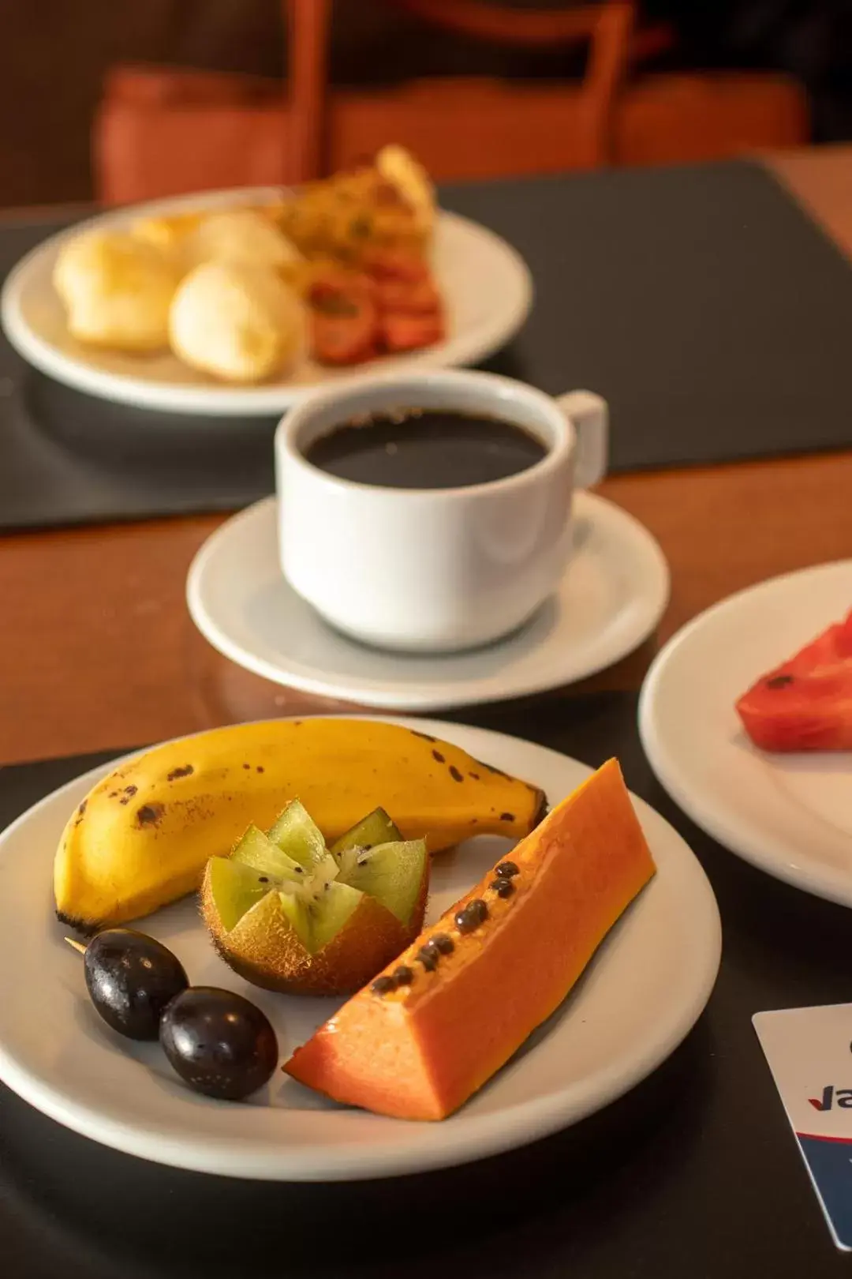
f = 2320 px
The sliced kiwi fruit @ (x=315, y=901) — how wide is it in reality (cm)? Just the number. 5.3
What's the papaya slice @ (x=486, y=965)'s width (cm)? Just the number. 3.4
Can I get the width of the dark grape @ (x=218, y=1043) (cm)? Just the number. 2.8
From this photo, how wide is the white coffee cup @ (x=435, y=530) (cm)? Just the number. 8.5
